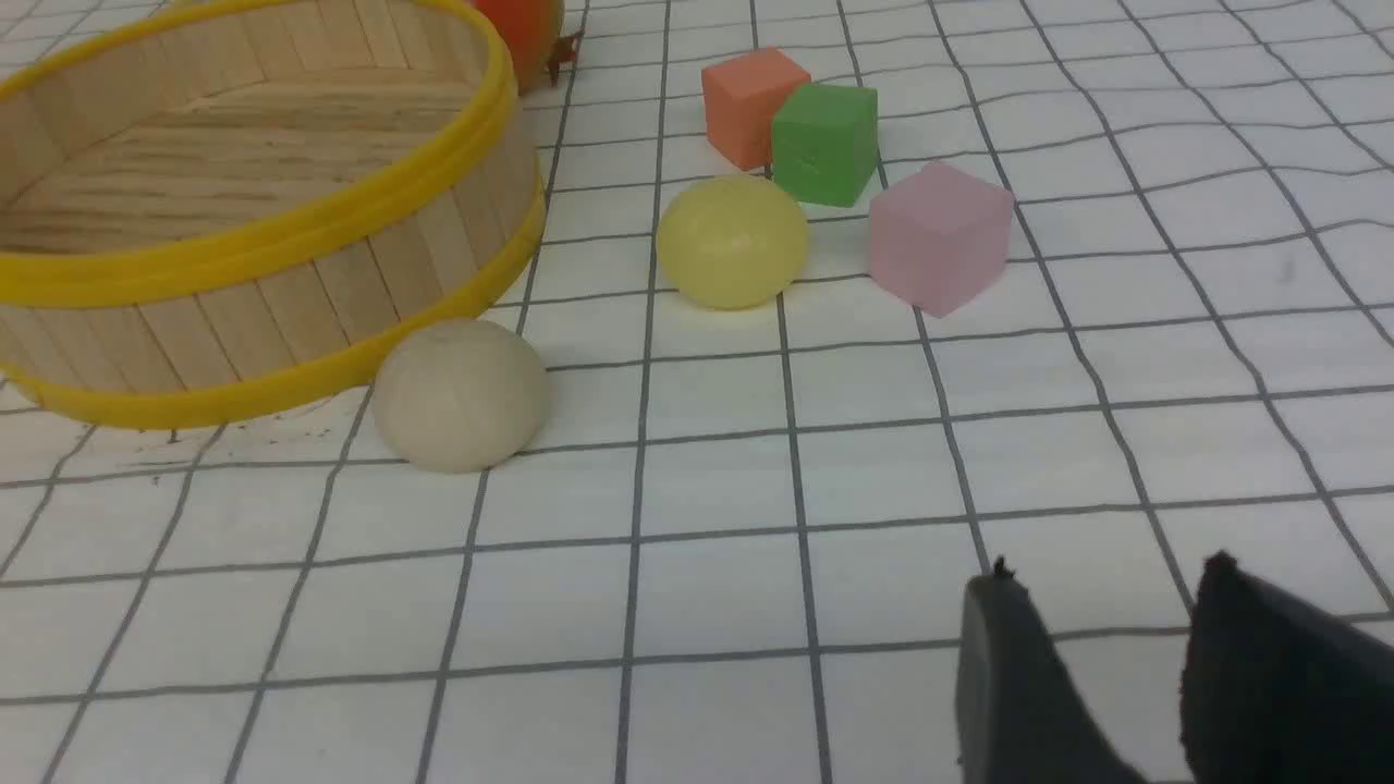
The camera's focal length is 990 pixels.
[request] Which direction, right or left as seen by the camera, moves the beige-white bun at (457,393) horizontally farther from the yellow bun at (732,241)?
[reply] left
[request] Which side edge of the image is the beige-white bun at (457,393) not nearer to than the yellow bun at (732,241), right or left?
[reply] right
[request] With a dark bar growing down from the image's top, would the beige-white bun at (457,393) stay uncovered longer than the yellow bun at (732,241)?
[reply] yes
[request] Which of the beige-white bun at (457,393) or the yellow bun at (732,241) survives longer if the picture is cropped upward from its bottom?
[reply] the yellow bun
